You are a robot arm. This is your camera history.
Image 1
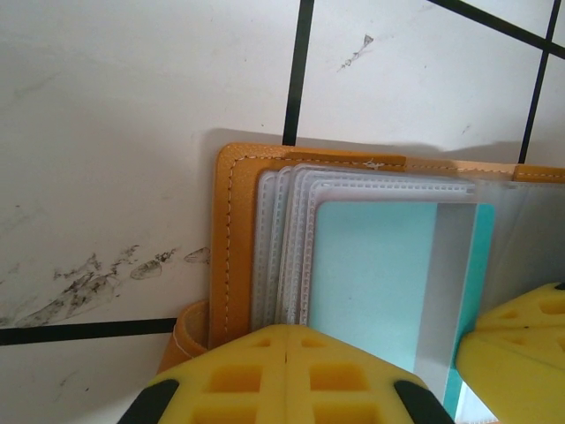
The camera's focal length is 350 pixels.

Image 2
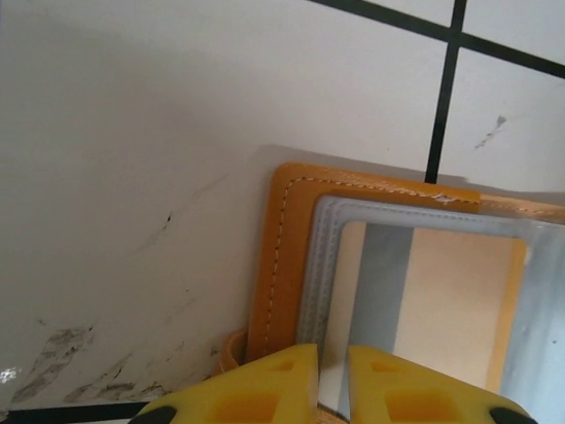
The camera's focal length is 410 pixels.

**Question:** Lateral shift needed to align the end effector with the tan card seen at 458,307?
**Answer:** Right: 1.3 in

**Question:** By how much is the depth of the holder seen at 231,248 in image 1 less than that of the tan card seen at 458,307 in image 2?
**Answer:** 0.9 in

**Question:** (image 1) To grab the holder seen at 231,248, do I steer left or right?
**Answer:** Left

